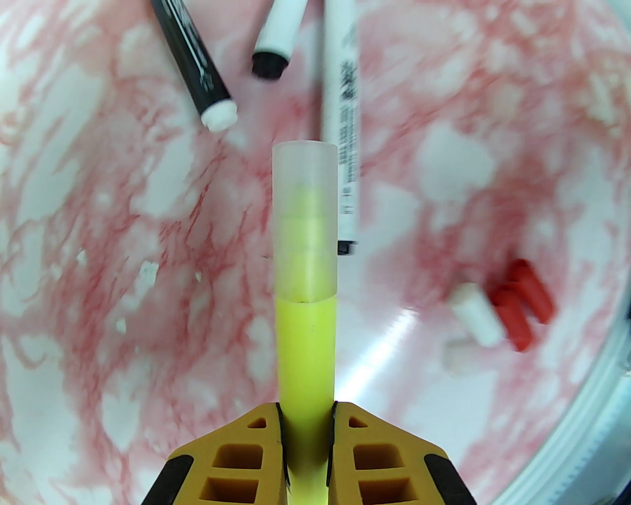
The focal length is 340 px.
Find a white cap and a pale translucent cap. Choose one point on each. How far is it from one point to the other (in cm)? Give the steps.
White cap: at (220, 116), depth ≈ 12.0 cm
Pale translucent cap: at (303, 165), depth ≈ 7.0 cm
Offset across the image ≈ 4.8 cm
Depth offset = 12.0 − 7.0 = 5.0 cm
Straight-line distance = √(offset across the image² + depth offset²) = √(4.8² + 5.0²) = 6.9 cm
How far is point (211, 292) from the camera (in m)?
0.136
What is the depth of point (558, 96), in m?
0.148
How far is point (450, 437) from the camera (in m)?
0.155
